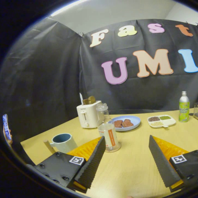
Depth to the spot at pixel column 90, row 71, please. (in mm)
Somewhere near 1137 mm.
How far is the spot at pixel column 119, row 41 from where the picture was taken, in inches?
34.2 in.
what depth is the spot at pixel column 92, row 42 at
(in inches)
It's about 44.8 in away.
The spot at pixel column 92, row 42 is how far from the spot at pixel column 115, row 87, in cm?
~93.9 cm
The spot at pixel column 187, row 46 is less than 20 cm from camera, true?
No.
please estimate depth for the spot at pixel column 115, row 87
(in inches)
That's 37.1 in.
